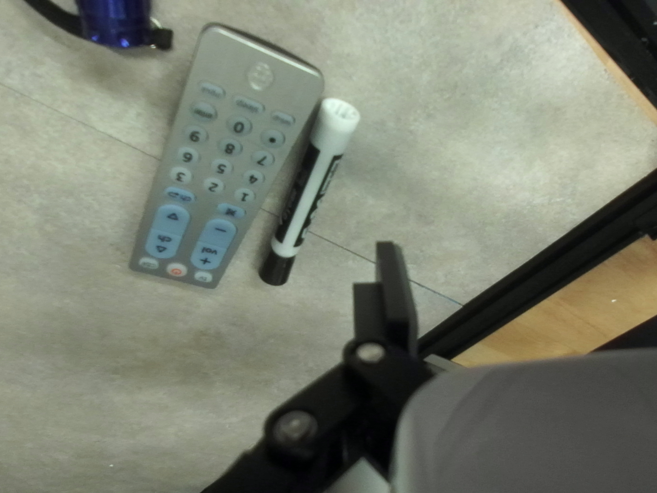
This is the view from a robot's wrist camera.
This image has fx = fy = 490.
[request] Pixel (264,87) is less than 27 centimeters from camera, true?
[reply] yes
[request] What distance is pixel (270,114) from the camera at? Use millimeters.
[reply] 200 millimeters
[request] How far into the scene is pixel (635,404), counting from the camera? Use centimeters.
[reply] 7 centimeters
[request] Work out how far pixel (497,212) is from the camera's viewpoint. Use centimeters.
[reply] 28 centimeters
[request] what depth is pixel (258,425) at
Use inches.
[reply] 18 inches
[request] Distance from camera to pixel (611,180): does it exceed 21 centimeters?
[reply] yes
